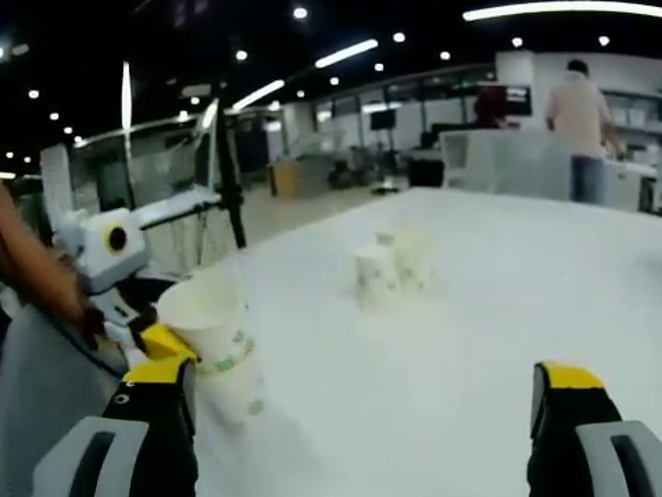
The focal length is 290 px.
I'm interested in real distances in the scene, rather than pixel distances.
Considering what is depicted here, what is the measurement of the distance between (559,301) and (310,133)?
5.863 metres

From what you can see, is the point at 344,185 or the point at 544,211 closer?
the point at 544,211

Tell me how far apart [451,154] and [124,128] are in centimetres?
609.3

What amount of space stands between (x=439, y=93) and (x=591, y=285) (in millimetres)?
5698

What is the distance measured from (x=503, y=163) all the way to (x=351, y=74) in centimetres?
531.7

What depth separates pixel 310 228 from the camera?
2.813ft

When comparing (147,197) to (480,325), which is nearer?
(480,325)

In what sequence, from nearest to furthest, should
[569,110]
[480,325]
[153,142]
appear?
[480,325] < [569,110] < [153,142]

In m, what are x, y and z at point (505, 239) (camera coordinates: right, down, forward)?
(0.390, -0.017, 0.578)

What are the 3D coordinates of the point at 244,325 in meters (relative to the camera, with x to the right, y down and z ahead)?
(-0.065, 0.057, 0.209)

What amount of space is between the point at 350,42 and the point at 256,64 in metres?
1.721

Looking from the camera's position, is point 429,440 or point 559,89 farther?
point 559,89

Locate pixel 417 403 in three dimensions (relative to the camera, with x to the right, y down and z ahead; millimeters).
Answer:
(79, 150, 246)

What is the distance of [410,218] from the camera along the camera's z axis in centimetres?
82.0

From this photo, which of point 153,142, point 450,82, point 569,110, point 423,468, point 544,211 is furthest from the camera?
point 153,142

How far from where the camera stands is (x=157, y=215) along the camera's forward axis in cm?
63.8

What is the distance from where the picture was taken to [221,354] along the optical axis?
0.195 meters

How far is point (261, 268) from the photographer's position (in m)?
0.621

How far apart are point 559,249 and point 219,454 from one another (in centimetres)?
66.5

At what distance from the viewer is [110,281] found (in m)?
0.216

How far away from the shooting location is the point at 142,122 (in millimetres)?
4784

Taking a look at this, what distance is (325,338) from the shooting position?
37.1 centimetres

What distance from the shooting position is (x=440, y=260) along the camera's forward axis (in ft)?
1.756
